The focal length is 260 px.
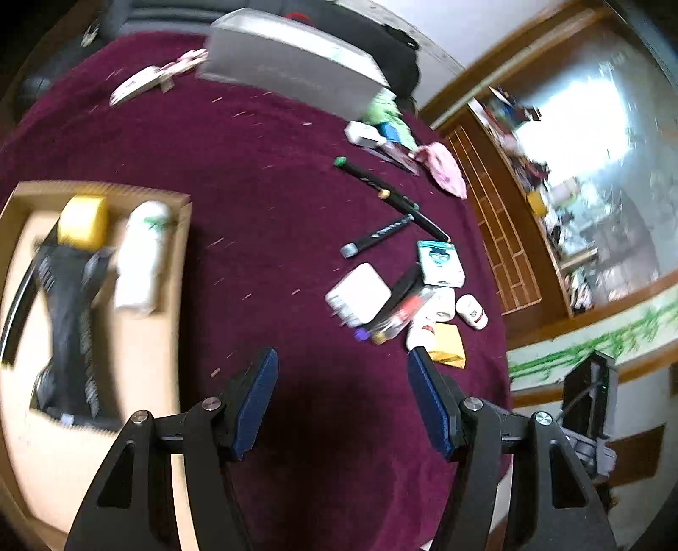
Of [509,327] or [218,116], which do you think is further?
[509,327]

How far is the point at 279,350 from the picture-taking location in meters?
0.21

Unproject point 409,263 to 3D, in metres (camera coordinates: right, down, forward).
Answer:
(0.094, -0.031, 0.342)

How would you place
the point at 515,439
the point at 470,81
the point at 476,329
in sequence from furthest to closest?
the point at 470,81 > the point at 476,329 > the point at 515,439

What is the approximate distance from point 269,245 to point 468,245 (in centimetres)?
39.0

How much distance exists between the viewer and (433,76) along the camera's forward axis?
114.3cm

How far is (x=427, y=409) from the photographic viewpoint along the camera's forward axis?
0.277 ft

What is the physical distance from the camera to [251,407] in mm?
76

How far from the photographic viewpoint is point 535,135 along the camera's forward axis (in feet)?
2.72

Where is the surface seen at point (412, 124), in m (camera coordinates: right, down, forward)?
(0.179, -0.402, 0.536)

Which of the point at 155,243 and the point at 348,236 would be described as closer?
the point at 155,243

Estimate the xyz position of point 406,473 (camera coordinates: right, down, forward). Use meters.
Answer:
(0.073, 0.208, 0.228)

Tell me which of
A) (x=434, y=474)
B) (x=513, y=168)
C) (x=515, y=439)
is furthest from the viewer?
(x=513, y=168)

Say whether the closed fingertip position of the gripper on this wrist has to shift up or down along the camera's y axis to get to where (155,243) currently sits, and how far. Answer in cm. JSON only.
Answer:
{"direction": "up", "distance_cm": 6.5}

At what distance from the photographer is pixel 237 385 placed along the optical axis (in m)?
0.08

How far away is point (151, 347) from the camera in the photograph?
0.15 meters

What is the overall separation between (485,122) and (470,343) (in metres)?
1.17

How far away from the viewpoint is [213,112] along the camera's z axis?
250mm

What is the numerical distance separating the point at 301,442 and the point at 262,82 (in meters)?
0.46

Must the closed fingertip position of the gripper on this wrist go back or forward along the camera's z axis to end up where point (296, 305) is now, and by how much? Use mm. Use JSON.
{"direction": "forward", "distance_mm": 103}

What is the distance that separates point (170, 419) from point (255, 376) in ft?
0.12

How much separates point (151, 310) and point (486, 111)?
1.44 meters

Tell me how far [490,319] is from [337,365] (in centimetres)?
33.1

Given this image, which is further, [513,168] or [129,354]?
[513,168]

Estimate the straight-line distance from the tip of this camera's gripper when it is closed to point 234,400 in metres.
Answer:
0.07

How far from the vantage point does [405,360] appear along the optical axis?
281 millimetres

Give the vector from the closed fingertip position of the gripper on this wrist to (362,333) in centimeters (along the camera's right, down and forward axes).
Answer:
(2.1, 1.2, 12.3)
